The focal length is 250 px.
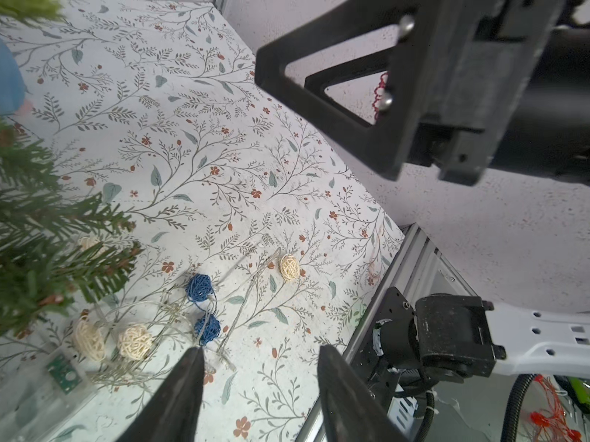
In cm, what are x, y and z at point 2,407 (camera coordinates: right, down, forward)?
(-23.9, 14.4, 17.6)

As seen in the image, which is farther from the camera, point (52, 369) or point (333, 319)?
point (333, 319)

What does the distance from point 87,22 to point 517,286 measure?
94.4 centimetres

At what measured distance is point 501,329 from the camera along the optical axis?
0.935ft

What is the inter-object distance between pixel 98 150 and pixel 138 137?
0.06 m

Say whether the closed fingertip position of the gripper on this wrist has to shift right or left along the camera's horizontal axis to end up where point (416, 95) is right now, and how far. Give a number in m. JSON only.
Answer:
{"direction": "right", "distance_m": 0.049}

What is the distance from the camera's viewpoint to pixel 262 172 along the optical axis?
1.404 feet

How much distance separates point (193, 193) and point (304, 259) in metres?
0.20

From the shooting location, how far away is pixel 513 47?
7.3 centimetres

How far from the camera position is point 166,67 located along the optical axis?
0.41 metres

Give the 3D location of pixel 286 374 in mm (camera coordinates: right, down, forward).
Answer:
(-13, 179, 310)

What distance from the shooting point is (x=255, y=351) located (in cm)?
30.2

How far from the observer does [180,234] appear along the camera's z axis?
30.9cm

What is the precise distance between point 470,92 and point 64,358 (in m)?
0.33

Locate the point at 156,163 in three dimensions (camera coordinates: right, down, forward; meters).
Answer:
(-0.198, -0.077, 0.332)

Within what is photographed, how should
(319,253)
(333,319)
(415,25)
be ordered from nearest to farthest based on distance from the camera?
(415,25)
(333,319)
(319,253)

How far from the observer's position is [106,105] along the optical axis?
1.074 feet

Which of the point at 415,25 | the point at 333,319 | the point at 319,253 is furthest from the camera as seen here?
the point at 319,253

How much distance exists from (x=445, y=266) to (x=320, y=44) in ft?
2.06

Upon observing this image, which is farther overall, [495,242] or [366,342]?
[495,242]

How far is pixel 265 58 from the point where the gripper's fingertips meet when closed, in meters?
0.12

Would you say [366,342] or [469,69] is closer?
[469,69]

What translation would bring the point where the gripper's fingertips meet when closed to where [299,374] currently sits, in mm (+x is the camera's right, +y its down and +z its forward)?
(15, 133, 224)

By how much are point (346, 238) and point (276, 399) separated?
10.59 inches

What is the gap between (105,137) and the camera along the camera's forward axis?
1.010ft

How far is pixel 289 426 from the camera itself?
28.7 centimetres

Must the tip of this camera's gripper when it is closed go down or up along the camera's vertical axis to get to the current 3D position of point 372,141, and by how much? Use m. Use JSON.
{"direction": "up", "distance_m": 0.076}
